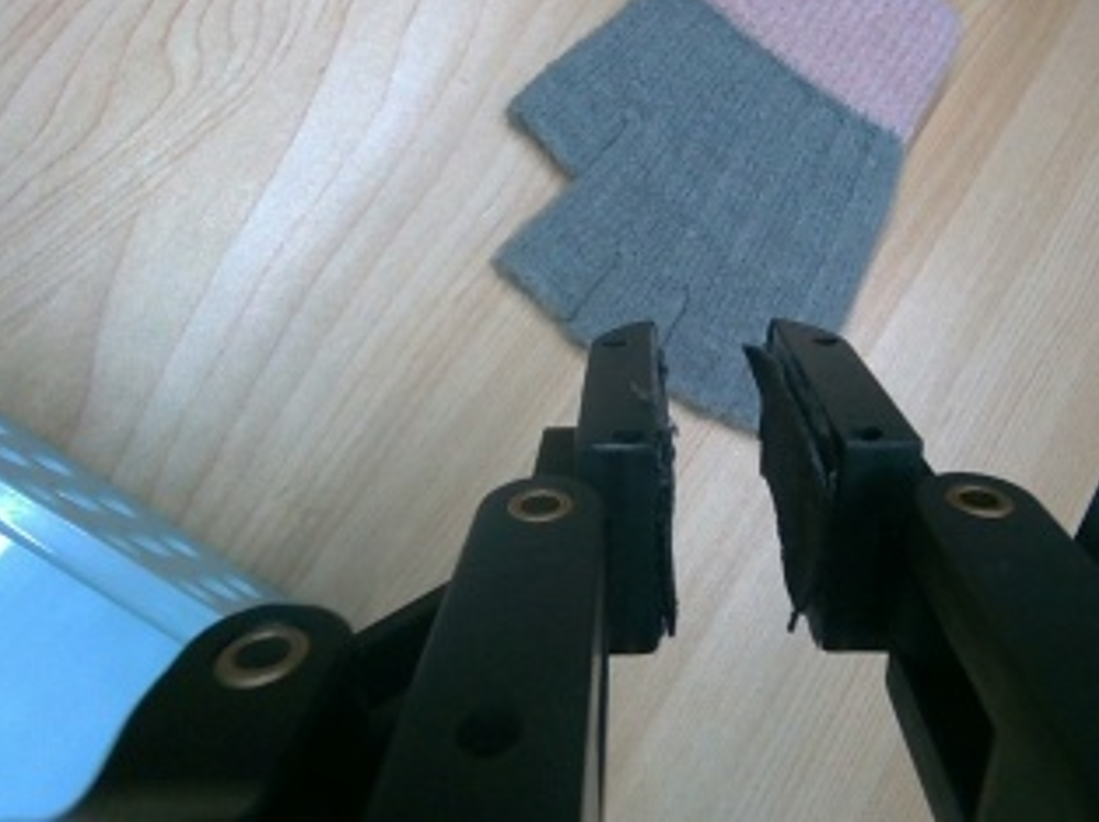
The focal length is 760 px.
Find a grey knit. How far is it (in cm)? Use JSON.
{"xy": [705, 236], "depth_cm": 21.1}
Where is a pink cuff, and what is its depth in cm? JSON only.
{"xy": [866, 36], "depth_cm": 24.0}
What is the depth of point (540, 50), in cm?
21.5
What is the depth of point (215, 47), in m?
0.20
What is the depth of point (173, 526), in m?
0.17
